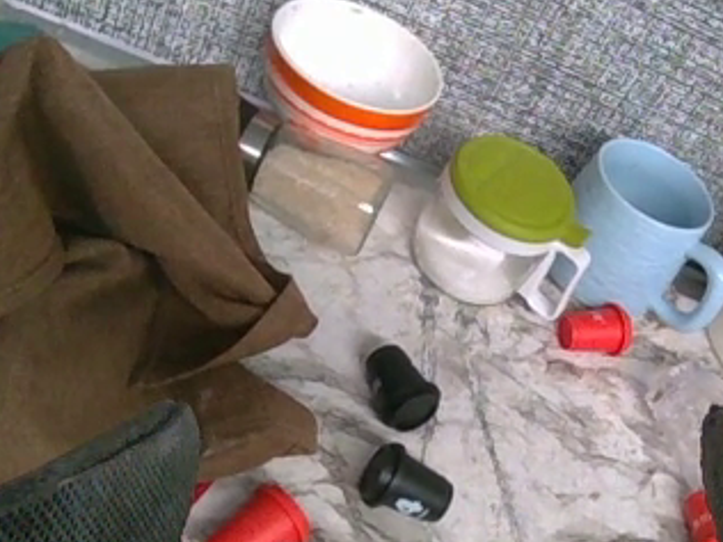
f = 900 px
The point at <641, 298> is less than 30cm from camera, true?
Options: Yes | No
No
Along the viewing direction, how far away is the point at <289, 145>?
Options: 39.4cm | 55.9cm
55.9cm
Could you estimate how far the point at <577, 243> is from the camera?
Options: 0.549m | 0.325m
0.549m
